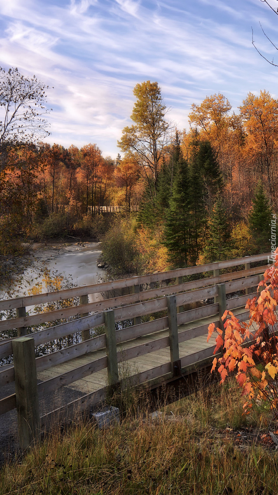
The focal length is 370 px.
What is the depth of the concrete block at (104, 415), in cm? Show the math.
Endpoints: (93, 418), (119, 408)
True size ≈ 26.6 cm
Size in the image = sqrt((119 - 93)^2 + (418 - 408)^2) = 28 px
Depth = focal length * true size / size in the image = 370 * 26.6 / 28 = 351.5 cm
